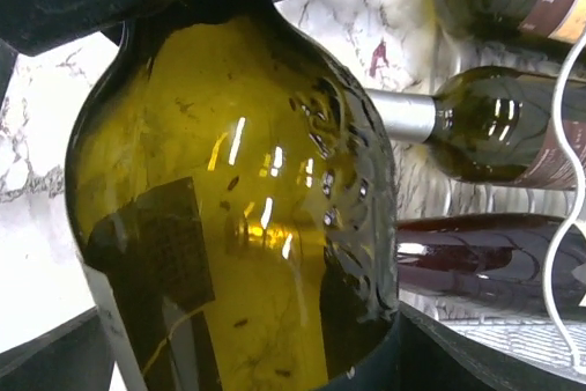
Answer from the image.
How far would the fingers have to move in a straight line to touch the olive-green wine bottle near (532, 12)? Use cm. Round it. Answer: The gap between the jaw tips and the olive-green wine bottle near (532, 12) is about 26 cm.
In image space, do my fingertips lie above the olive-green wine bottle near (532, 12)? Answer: No.
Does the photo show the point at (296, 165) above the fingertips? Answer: Yes.
